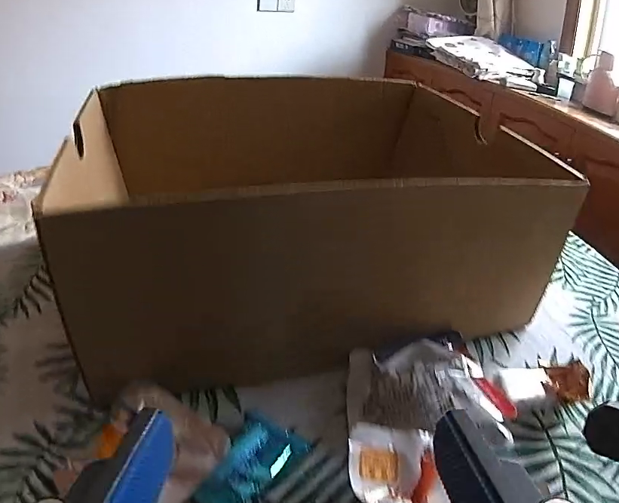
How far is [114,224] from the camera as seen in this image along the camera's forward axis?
0.559 feet

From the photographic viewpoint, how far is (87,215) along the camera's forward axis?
16.4cm

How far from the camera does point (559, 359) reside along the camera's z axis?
28.7 centimetres

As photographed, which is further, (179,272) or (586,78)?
(586,78)

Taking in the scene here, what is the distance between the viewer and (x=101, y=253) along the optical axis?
0.175 metres

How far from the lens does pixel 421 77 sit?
6.314ft

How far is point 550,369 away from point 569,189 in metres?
0.112

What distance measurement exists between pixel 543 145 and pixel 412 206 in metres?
1.433

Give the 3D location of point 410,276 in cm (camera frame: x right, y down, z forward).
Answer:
(5.3, 1.3, 23.8)

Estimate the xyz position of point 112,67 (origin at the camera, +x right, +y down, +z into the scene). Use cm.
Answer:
(-80.6, -77.9, 169.7)

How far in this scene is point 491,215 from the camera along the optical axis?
0.762ft

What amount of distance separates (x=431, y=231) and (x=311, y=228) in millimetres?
64

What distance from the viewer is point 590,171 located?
122.5 cm

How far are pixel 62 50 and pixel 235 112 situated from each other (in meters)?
1.655

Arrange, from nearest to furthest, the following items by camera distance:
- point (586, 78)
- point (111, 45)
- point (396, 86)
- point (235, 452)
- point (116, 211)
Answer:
point (116, 211) → point (235, 452) → point (396, 86) → point (586, 78) → point (111, 45)

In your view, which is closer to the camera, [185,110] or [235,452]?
[235,452]

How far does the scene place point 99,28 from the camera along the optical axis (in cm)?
158.6
